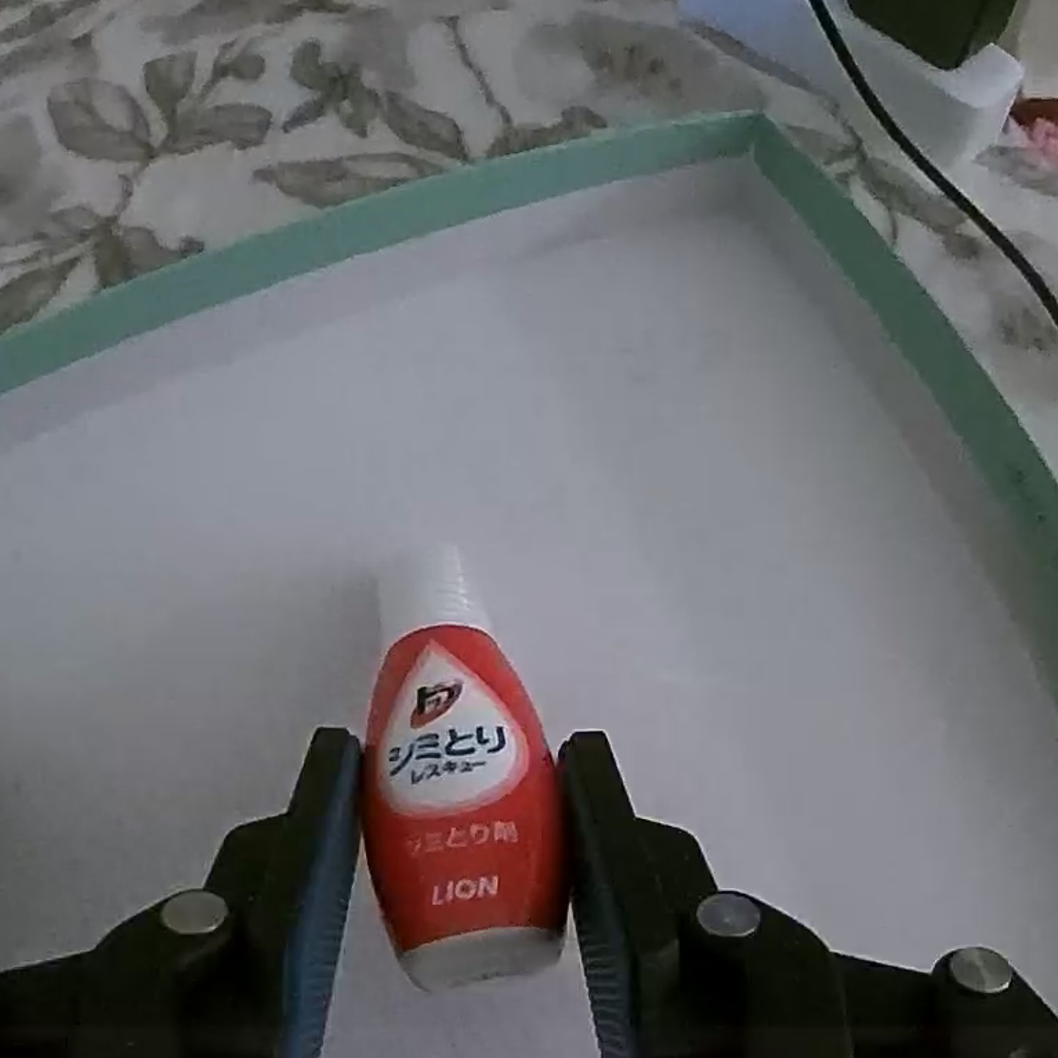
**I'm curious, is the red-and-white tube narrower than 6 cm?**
yes

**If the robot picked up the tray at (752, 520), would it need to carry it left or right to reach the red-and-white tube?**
left

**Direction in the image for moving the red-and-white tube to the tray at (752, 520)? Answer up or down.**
up

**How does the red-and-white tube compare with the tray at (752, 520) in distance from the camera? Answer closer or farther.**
closer

